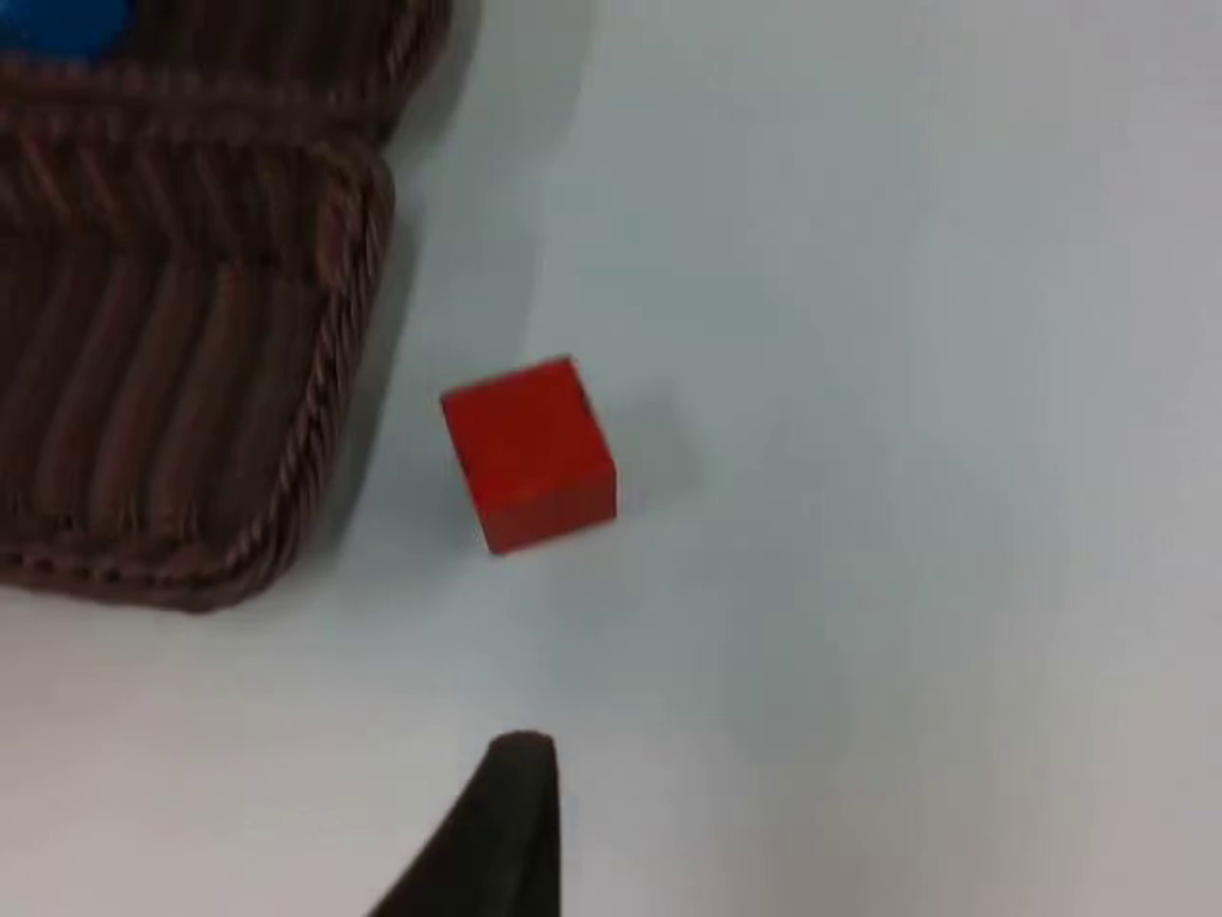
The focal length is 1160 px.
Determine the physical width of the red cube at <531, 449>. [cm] 4.8 cm
